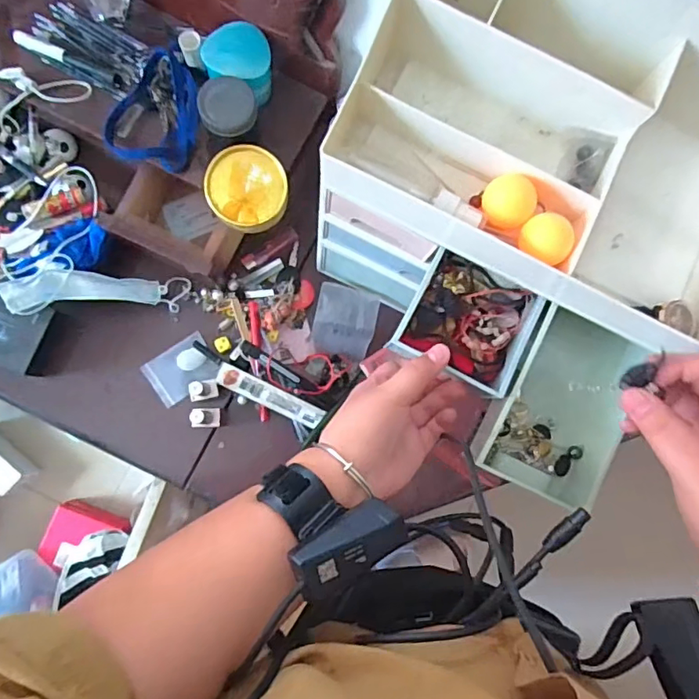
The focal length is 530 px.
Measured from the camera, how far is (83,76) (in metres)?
0.572

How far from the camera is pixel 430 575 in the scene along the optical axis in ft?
1.500

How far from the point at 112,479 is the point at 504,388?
109.6 centimetres

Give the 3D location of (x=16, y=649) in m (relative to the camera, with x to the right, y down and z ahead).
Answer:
(-0.159, 0.143, 0.253)

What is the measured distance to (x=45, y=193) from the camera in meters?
0.621

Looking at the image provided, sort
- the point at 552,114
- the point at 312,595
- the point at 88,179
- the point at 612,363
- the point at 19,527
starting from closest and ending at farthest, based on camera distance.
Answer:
1. the point at 312,595
2. the point at 552,114
3. the point at 612,363
4. the point at 88,179
5. the point at 19,527

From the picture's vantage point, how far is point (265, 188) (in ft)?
1.784

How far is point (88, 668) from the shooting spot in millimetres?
265

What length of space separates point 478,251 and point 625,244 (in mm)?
114

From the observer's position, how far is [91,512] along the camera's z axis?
1.193 metres

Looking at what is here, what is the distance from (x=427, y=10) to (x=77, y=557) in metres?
1.119

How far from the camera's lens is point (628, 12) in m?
0.376

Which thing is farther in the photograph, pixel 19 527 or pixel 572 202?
pixel 19 527

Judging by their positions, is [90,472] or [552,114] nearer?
[552,114]

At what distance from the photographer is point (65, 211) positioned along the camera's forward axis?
627mm

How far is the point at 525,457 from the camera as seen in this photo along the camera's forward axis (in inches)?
18.19

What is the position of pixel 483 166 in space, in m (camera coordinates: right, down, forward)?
(0.102, -0.140, 0.404)

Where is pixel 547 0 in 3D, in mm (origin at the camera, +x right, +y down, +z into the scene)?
(145, -257, 389)

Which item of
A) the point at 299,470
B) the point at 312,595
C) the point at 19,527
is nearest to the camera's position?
the point at 312,595

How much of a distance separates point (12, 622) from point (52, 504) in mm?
1116

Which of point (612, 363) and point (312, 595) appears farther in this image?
point (612, 363)

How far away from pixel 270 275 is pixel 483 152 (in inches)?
13.34

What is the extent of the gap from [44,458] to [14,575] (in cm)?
24.4
